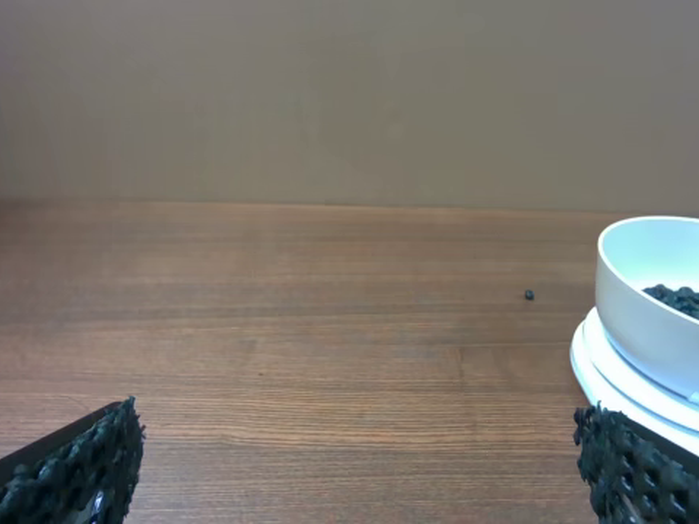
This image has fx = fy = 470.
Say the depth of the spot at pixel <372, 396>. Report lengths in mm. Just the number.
327
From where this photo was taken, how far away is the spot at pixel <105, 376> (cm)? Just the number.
34.4
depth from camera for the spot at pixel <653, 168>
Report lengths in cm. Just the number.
58.3
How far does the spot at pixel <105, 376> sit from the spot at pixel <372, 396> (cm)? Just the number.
19.1
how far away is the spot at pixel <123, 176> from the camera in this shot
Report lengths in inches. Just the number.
24.2
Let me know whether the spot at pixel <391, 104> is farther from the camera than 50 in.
no
